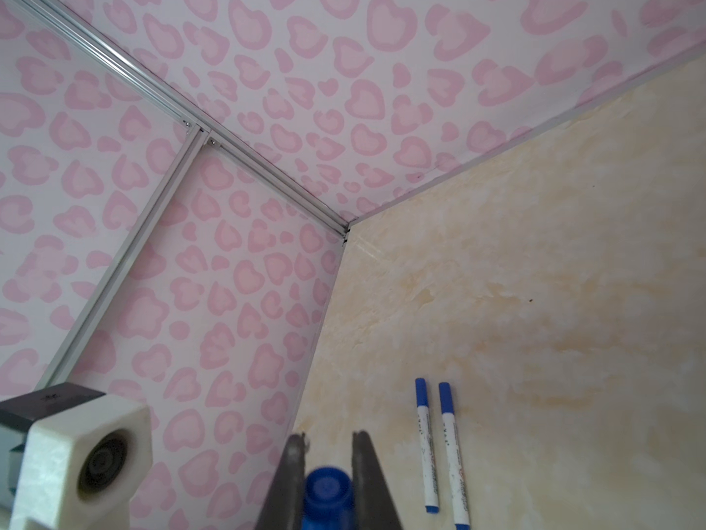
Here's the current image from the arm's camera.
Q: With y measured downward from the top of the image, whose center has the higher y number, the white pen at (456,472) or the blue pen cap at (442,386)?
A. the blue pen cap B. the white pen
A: B. the white pen
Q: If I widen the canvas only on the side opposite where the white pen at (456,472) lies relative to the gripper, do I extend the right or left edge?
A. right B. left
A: B. left
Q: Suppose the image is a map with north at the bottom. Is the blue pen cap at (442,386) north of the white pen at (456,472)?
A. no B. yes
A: A. no
